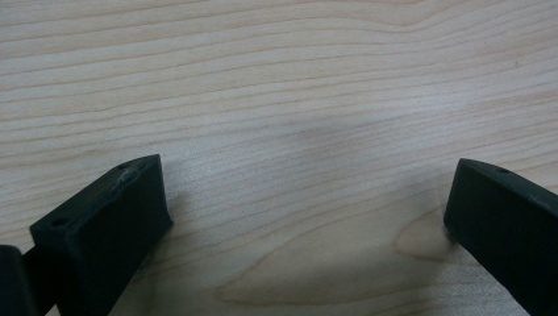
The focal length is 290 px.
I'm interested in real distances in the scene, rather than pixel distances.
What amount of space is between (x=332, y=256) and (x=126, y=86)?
0.10 meters

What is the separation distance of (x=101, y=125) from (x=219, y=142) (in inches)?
1.83

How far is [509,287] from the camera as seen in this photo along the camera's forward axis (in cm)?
6.6

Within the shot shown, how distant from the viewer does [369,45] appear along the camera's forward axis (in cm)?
12.7

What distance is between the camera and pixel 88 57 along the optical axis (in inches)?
4.85

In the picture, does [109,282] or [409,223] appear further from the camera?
[409,223]

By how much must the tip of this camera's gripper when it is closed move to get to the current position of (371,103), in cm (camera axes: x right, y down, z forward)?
(2.7, -2.9, 0.2)

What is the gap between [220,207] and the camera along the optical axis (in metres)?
0.10

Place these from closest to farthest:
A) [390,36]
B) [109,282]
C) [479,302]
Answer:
1. [109,282]
2. [479,302]
3. [390,36]

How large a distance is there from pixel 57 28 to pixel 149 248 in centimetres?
12.1

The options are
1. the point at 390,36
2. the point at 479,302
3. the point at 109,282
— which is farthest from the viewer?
the point at 390,36

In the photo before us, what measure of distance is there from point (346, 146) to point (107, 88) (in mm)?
99

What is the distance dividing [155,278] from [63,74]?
95 mm

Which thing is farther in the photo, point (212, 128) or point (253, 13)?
point (253, 13)

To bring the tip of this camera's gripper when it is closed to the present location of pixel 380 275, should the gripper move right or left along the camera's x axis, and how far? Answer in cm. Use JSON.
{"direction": "right", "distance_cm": 2.1}

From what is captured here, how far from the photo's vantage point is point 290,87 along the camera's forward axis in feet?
0.39

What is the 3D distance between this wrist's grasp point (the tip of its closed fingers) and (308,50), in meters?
0.06

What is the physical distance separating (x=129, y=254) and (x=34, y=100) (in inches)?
3.58

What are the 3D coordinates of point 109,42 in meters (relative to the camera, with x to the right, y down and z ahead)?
(-0.075, -0.052, 0.127)

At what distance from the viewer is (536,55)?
125mm

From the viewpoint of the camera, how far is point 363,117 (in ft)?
0.37

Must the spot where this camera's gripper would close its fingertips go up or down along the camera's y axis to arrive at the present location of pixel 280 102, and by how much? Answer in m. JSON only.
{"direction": "up", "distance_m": 0.029}

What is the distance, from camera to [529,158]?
4.11 inches

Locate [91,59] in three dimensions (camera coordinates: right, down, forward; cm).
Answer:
(-8.1, -4.2, 12.3)

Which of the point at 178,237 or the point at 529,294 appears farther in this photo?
the point at 178,237

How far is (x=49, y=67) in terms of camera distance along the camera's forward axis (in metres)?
0.12

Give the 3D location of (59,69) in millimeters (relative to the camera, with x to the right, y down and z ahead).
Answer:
(-93, -38, 120)
